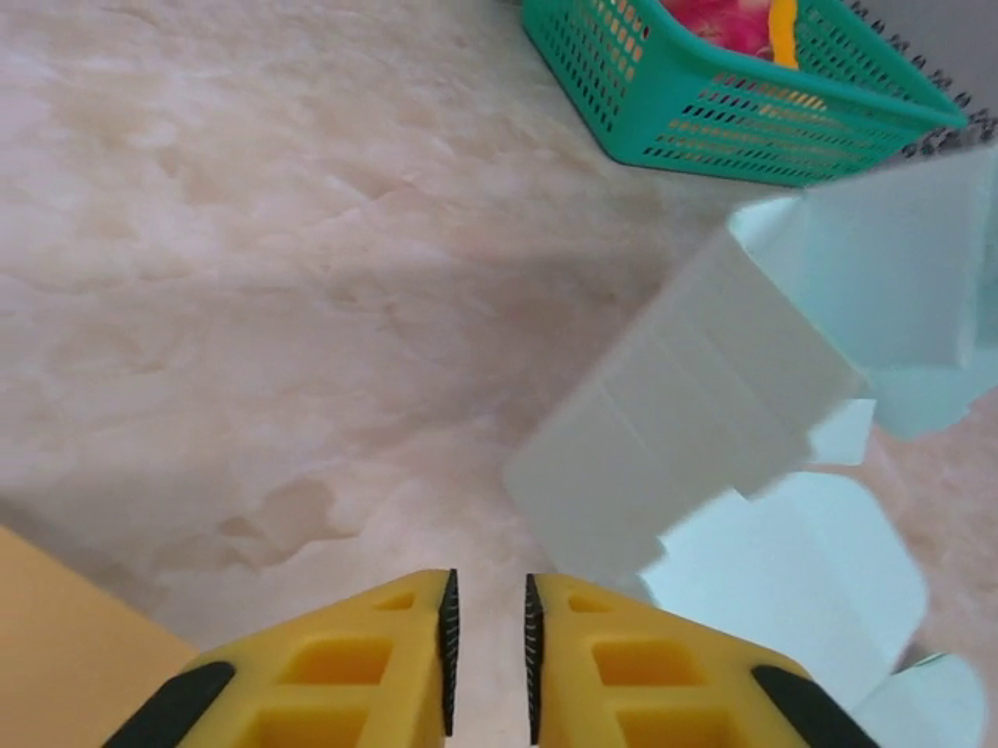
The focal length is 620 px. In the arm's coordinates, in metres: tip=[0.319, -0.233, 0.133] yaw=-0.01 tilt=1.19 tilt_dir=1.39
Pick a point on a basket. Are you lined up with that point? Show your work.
Basket: at (666, 100)
Where the gripper would land if lowered straight down: (330, 735)
Error right in the picture ≈ 0.136 m
Error up in the picture ≈ 0.356 m
Picture right, in the arm's axes = (cos(yaw), sin(yaw)) = (cos(-0.01), sin(-0.01)) = (1.000, -0.010)
Picture up, in the arm's axes = (-sin(yaw), cos(yaw)) = (0.010, 1.000)
Move = error right × picture right + error up × picture up = 0.136 × (1.000, -0.010) + 0.356 × (0.010, 1.000) = (0.140, 0.355) m
Target = tip + move = (0.319, -0.233) + (0.140, 0.355) = (0.459, 0.122) m
Distance to move = √(0.140² + 0.355²) = 0.382 m
Lined up (within 0.02 m)? 0.382 ≥ 0.02, so no
